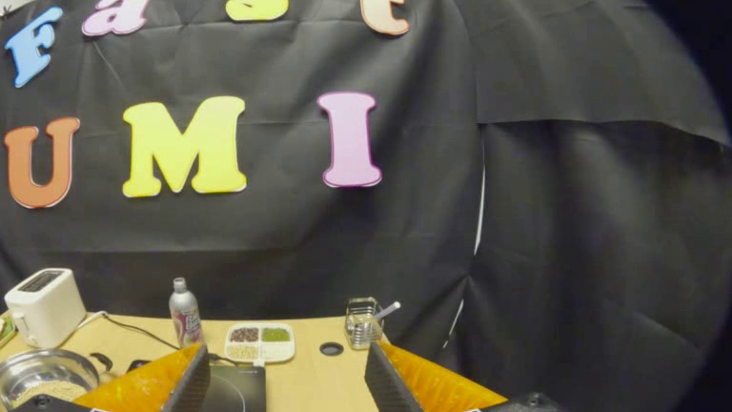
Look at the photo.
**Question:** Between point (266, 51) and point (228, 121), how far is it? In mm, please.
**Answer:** 275 mm

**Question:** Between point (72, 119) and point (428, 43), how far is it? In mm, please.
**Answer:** 1143 mm

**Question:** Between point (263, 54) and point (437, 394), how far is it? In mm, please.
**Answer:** 934 mm

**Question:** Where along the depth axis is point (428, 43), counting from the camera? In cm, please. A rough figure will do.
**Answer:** 88 cm

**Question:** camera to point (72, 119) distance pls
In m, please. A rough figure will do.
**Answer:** 0.55 m

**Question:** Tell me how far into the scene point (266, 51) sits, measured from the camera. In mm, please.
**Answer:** 761 mm

